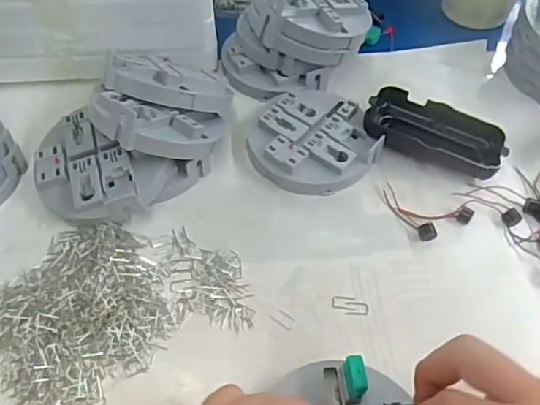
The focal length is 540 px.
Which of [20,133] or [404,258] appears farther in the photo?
[20,133]

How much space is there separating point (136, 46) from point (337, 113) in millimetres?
184

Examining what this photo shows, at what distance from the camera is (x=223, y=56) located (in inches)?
19.97

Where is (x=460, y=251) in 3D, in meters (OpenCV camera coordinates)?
(0.139, 0.036, 0.400)

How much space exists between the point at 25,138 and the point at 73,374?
22.1cm

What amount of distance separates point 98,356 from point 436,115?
12.63 inches

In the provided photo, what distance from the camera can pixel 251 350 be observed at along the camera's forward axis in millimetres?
353

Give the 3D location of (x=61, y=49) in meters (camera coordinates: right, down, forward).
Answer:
(-0.179, -0.132, 0.466)

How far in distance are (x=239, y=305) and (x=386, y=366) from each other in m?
0.10

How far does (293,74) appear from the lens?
48.1 cm

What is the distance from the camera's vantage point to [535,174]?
447mm

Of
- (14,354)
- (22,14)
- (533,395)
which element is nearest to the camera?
(533,395)

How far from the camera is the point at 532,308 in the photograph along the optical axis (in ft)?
1.22

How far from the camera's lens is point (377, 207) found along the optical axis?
0.42 meters

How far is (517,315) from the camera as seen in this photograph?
0.37 m

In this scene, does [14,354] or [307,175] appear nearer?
[14,354]

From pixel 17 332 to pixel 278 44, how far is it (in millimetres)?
298

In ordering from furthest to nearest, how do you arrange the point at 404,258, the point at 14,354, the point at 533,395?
the point at 404,258 → the point at 14,354 → the point at 533,395

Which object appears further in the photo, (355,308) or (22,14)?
(22,14)

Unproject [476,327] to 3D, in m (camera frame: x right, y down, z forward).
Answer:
(0.138, 0.084, 0.366)

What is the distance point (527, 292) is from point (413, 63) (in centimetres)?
24.8

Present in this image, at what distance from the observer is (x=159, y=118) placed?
401 mm

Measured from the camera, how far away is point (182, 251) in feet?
1.29
